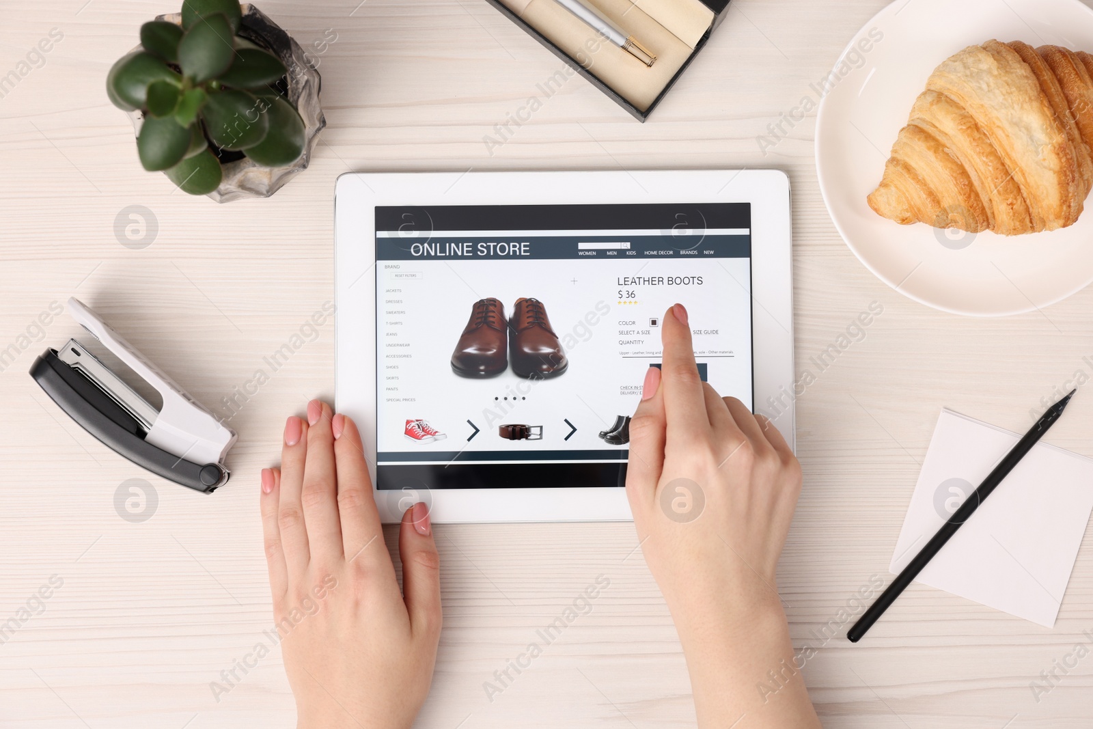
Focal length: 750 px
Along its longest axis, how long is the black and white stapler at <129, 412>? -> approximately 11.4cm
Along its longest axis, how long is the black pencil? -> approximately 17.9cm
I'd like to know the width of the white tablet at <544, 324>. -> approximately 19.1cm
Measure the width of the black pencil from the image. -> approximately 0.7cm
